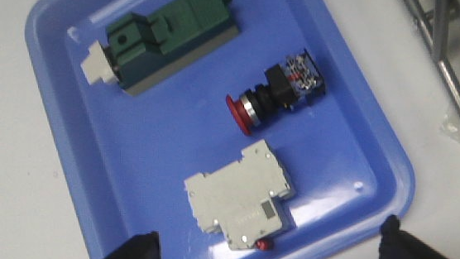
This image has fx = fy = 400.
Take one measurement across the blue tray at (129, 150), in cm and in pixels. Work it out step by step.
Physical span ≈ 25.9 cm
Opposite edges: (67, 179), (348, 50)
Span in pixels = √((348 − 67)² + (179 − 50)²) = 309 px
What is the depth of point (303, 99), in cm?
33.1
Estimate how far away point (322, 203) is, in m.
0.323
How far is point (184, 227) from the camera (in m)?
0.347
